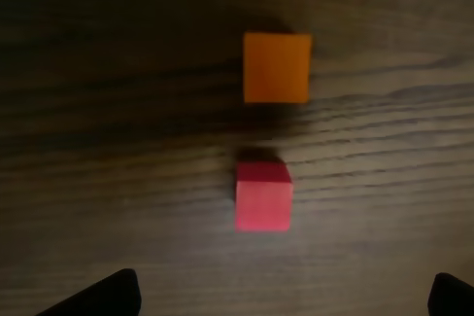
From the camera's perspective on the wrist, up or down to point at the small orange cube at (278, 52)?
Up
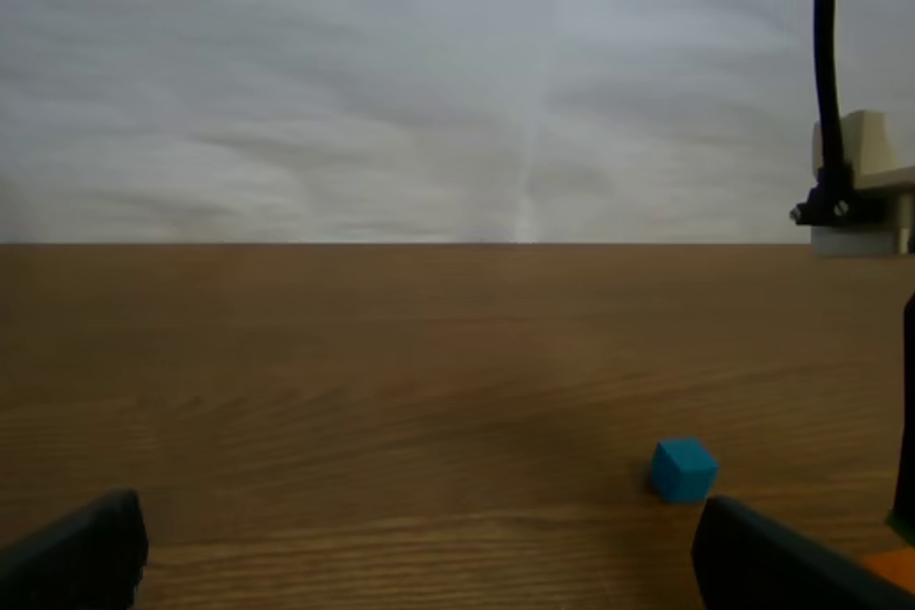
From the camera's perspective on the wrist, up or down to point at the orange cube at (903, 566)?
Down
